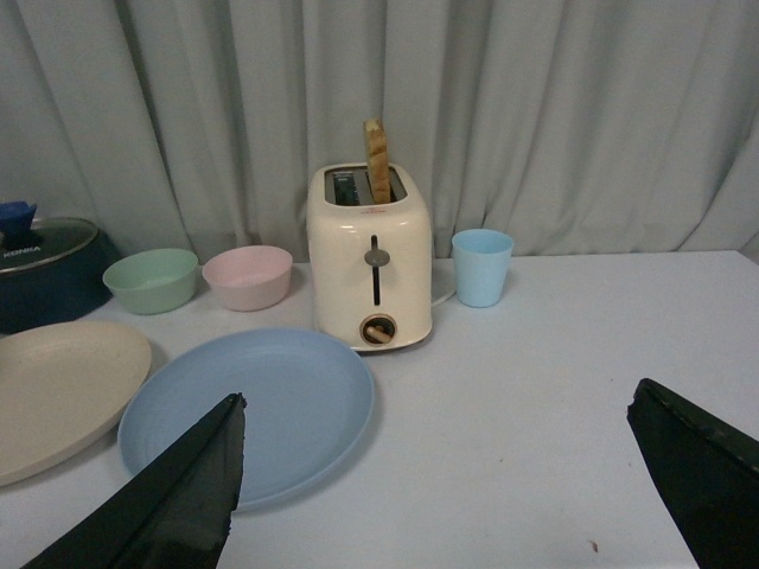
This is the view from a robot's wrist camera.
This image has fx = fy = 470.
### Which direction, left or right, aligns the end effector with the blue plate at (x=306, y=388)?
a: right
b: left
b: left

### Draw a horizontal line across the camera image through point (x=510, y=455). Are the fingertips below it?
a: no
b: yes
a: no

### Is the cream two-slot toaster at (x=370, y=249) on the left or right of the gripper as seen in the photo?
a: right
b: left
b: left

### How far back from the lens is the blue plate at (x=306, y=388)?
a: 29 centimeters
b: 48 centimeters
b: 48 centimeters

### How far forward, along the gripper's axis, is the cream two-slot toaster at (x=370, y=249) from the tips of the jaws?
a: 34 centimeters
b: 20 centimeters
a: 34 centimeters

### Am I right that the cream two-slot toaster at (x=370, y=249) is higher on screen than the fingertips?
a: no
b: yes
b: yes

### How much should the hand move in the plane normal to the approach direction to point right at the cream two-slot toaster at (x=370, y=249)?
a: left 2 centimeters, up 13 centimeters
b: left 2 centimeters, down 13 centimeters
b: left 2 centimeters, down 13 centimeters

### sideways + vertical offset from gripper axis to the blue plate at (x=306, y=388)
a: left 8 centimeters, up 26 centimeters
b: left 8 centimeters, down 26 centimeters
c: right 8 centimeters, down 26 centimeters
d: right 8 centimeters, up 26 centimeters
b: left 8 centimeters, down 26 centimeters

